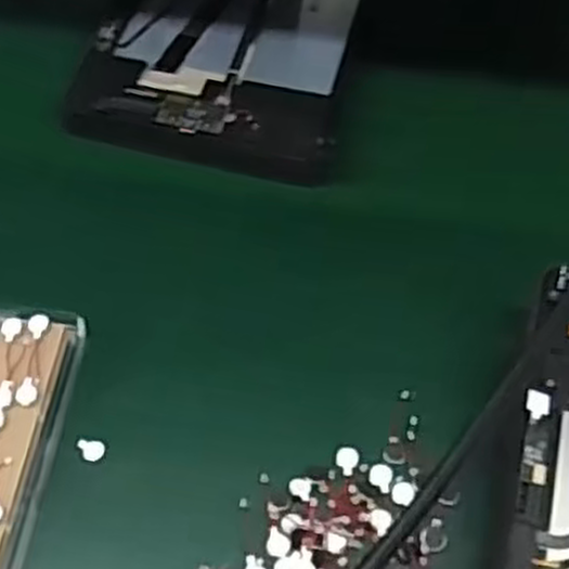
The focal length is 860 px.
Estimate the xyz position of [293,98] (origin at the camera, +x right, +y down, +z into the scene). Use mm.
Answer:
(5, -103, 475)

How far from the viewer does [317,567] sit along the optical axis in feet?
1.16

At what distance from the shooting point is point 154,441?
38.8 cm

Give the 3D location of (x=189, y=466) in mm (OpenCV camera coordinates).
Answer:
(-42, 80, 381)

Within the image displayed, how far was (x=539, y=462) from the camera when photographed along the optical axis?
32.8 centimetres

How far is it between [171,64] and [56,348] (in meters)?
0.19

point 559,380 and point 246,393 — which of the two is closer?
point 559,380

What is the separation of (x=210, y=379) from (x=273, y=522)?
0.08 meters

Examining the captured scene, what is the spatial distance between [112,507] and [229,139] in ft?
0.67

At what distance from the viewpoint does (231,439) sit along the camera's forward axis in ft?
1.28

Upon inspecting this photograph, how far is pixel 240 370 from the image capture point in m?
0.42

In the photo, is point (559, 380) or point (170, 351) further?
point (170, 351)

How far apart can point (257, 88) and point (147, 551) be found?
0.25 m

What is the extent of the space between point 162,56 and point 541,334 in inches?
10.70

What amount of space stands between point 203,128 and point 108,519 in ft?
0.70

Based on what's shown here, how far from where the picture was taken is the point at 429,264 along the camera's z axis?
0.46 meters

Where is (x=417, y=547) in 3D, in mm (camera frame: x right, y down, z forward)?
(54, 107, 359)

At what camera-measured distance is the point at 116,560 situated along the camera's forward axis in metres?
0.36

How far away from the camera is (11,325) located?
39.6cm

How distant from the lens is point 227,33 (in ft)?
1.66
